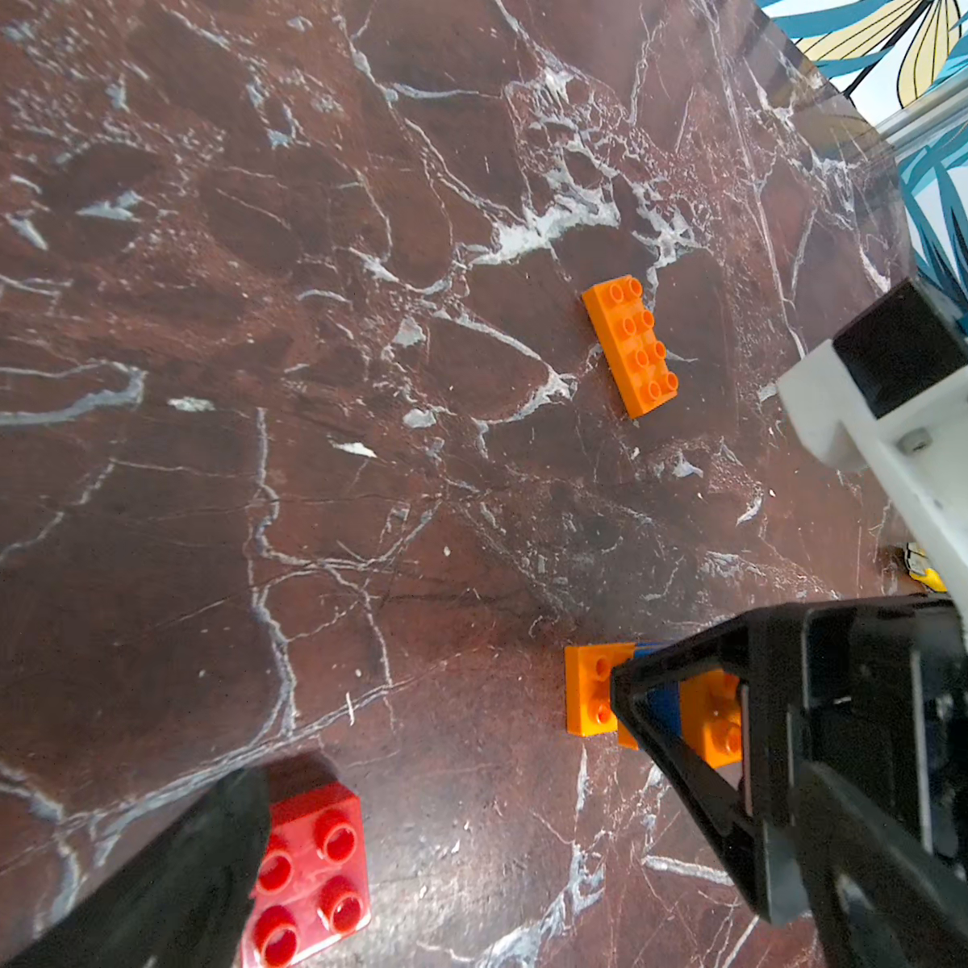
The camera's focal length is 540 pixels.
1. sideways offset the red square plastic brick vs gripper
A rough figure will do. Don't use digits.
left by six centimetres
2. What's the tool-frame vertical offset between the gripper's line and the red square plastic brick? A rough figure will do. Don't use digits.
down by six centimetres
3. How far in the gripper's pointing direction does the red square plastic brick lie beyond the fingertips? A rough figure will do. Don't use digits.
two centimetres
